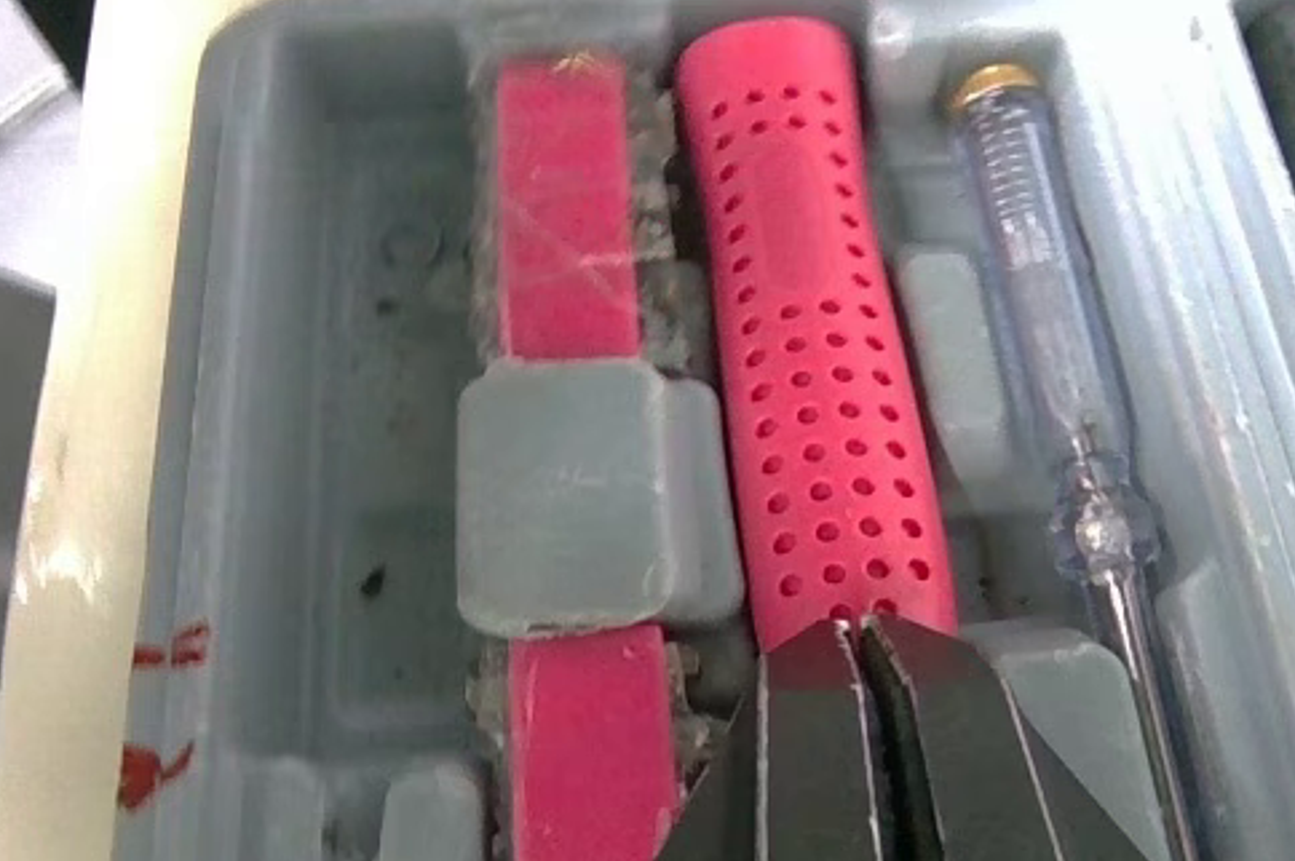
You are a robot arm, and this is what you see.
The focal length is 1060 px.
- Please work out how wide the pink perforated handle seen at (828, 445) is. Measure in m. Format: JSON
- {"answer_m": 0.019}
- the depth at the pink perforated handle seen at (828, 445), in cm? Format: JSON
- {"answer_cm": 11.2}
